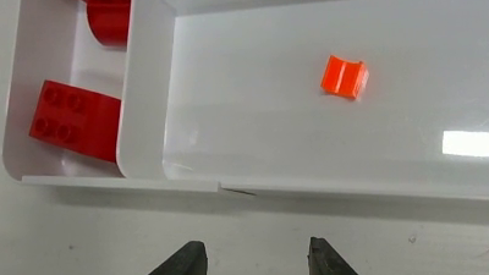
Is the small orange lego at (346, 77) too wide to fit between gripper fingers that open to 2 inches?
no

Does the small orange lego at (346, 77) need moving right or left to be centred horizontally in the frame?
left

